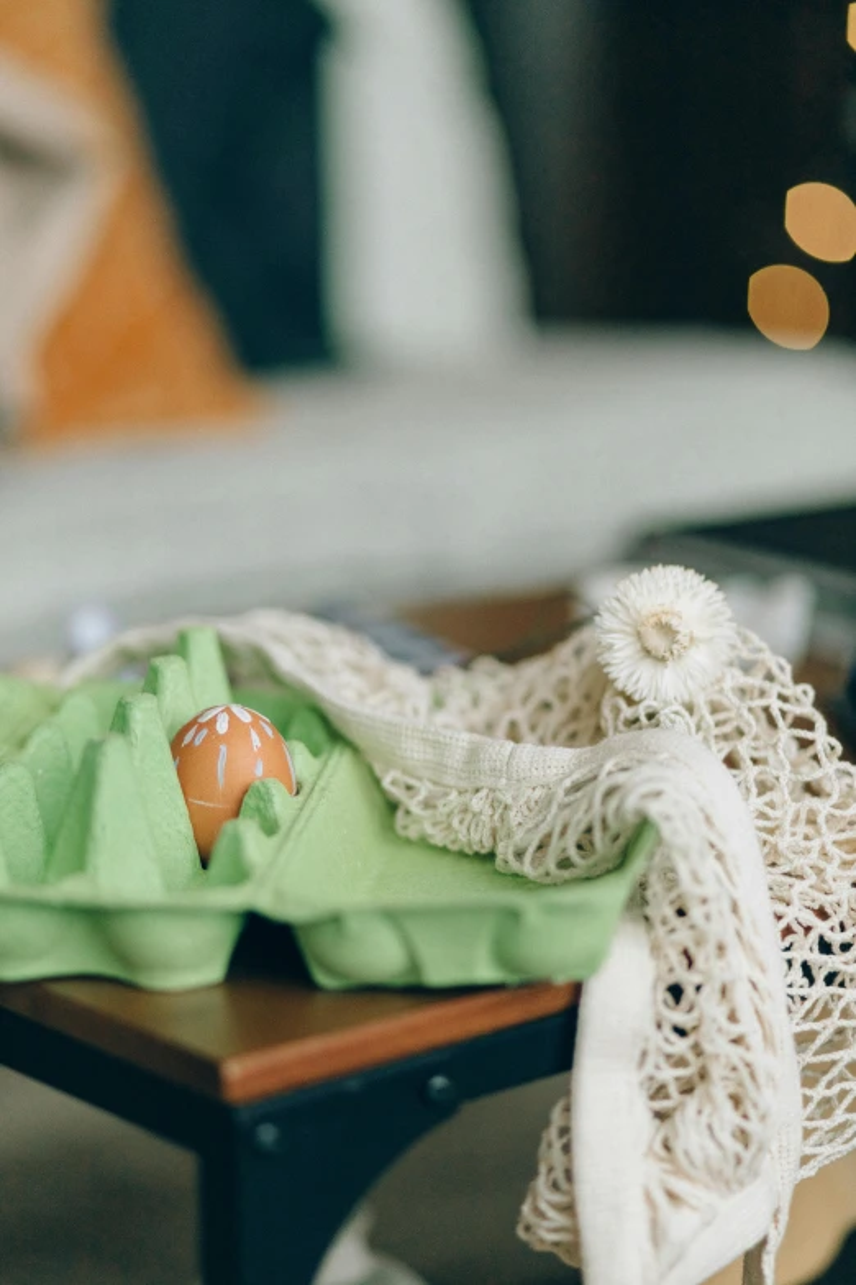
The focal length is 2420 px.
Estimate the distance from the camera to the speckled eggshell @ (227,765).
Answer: 30.9 inches from the camera.
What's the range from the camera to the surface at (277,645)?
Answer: It's roughly 34.7 inches from the lens.
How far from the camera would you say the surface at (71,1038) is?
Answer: That's 28.8 inches.
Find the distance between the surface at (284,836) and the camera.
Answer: It's about 29.7 inches away.
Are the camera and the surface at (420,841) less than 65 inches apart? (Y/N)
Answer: Y.
